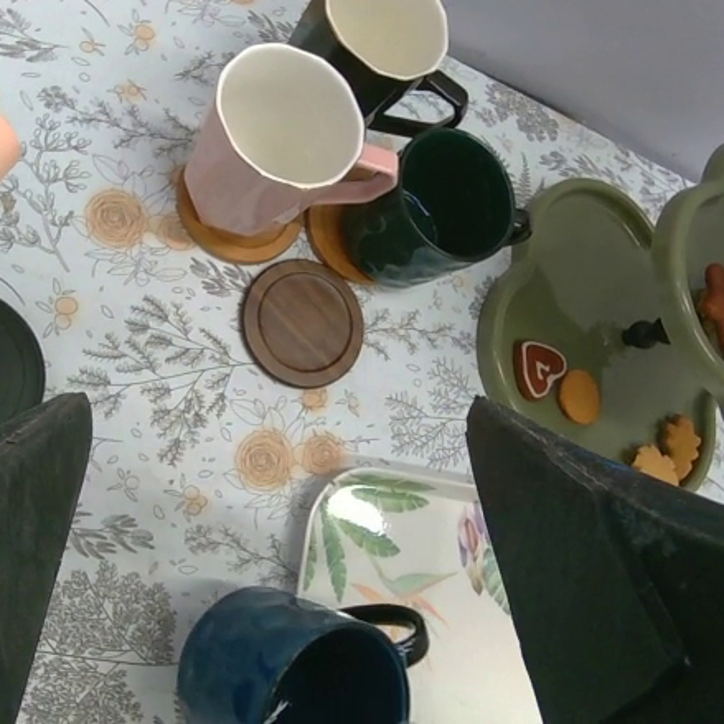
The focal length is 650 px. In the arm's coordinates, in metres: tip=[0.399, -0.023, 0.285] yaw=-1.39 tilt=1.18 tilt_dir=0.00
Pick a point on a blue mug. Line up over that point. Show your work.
Blue mug: pixel (271, 657)
Where the gripper would land: (109, 469)
Offset right in the picture ~ 0.058 m
Offset up in the picture ~ -0.085 m
Picture right, in the arm's axes = (cos(yaw), sin(yaw)) = (cos(-1.39), sin(-1.39)) = (0.180, -0.984)
Picture up, in the arm's axes = (-sin(yaw), cos(yaw)) = (0.984, 0.180)
Move = offset right * picture right + offset up * picture up = 0.058 * (0.180, -0.984) + (-0.085) * (0.984, 0.180) = (-0.073, -0.072) m
Goal = tip + move = (0.399, -0.023) + (-0.073, -0.072) = (0.326, -0.095) m
Distance to move = sqrt((-0.073)**2 + (-0.072)**2) = 0.103 m
Lined up already (within 0.02 m)? 0.103 >= 0.02, so no
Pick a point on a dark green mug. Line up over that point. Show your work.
Dark green mug: pixel (451, 213)
Where the gripper would land: (109, 469)
Offset right in the picture ~ 0.219 m
Offset up in the picture ~ 0.183 m
Picture right, in the arm's axes = (cos(yaw), sin(yaw)) = (cos(-1.39), sin(-1.39)) = (0.180, -0.984)
Picture up, in the arm's axes = (-sin(yaw), cos(yaw)) = (0.984, 0.180)
Move = offset right * picture right + offset up * picture up = 0.219 * (0.180, -0.984) + 0.183 * (0.984, 0.180) = (0.219, -0.183) m
Goal = tip + move = (0.399, -0.023) + (0.219, -0.183) = (0.618, -0.206) m
Distance to move = sqrt(0.219**2 + (-0.183)**2) = 0.285 m
Lined up already (within 0.02 m)? 0.285 >= 0.02, so no
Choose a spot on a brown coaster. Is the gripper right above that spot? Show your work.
Brown coaster: pixel (304, 324)
Where the gripper would land: (109, 469)
Offset right in the picture ~ 0.122 m
Offset up in the picture ~ 0.100 m
Picture right, in the arm's axes = (cos(yaw), sin(yaw)) = (cos(-1.39), sin(-1.39)) = (0.180, -0.984)
Picture up, in the arm's axes = (-sin(yaw), cos(yaw)) = (0.984, 0.180)
Move = offset right * picture right + offset up * picture up = 0.122 * (0.180, -0.984) + 0.100 * (0.984, 0.180) = (0.120, -0.102) m
Goal = tip + move = (0.399, -0.023) + (0.120, -0.102) = (0.519, -0.125) m
Distance to move = sqrt(0.120**2 + (-0.102)**2) = 0.157 m
Lined up (within 0.02 m)? 0.157 >= 0.02, so no
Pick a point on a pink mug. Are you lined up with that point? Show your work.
Pink mug: pixel (282, 137)
Where the gripper would land: (109, 469)
Offset right in the picture ~ 0.073 m
Offset up in the picture ~ 0.188 m
Picture right, in the arm's axes = (cos(yaw), sin(yaw)) = (cos(-1.39), sin(-1.39)) = (0.180, -0.984)
Picture up, in the arm's axes = (-sin(yaw), cos(yaw)) = (0.984, 0.180)
Move = offset right * picture right + offset up * picture up = 0.073 * (0.180, -0.984) + 0.188 * (0.984, 0.180) = (0.198, -0.038) m
Goal = tip + move = (0.399, -0.023) + (0.198, -0.038) = (0.597, -0.061) m
Distance to move = sqrt(0.198**2 + (-0.038)**2) = 0.202 m
Lined up (within 0.02 m)? 0.202 >= 0.02, so no
